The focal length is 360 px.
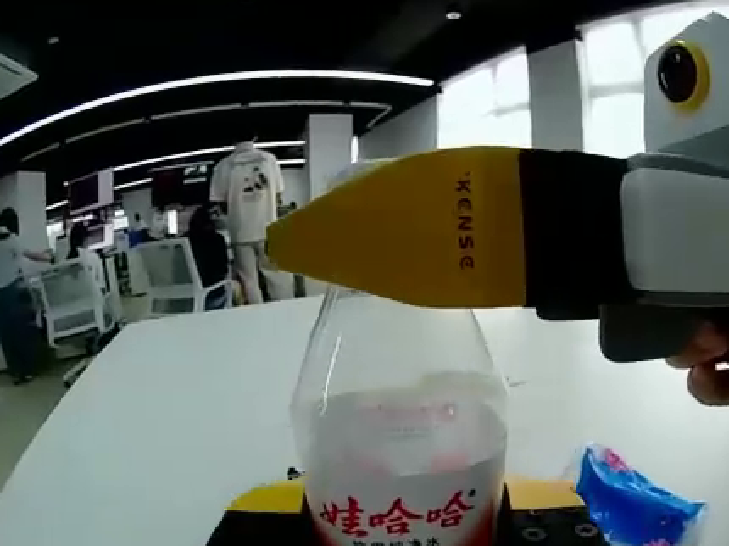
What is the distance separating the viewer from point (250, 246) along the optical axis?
8.265 feet

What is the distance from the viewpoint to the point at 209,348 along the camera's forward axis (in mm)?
631

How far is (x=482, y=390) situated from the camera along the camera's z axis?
79 millimetres

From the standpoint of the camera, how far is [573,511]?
2.51 inches

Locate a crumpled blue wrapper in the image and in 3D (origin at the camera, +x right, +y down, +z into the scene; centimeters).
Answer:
(636,504), at (21.5, 17.5, 17.7)

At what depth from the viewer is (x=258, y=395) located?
453 mm

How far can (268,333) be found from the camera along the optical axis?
698 mm

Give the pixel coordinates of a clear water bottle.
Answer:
(399, 504)

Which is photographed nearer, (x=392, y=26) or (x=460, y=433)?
(x=460, y=433)

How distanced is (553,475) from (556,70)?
3264 millimetres

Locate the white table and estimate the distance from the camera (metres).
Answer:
(139,453), 0.317 metres

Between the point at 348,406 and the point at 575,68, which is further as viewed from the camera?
the point at 575,68

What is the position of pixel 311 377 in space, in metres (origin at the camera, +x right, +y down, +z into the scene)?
(-0.014, 0.026, 0.088)

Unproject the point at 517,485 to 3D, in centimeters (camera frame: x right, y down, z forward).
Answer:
(4.3, 5.9, 8.1)

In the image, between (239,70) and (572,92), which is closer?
(572,92)

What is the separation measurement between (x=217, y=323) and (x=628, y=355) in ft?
2.712

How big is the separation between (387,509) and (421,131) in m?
5.221

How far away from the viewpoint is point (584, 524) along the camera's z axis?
0.190 feet

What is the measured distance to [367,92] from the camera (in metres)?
4.864

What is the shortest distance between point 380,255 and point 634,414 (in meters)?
0.463
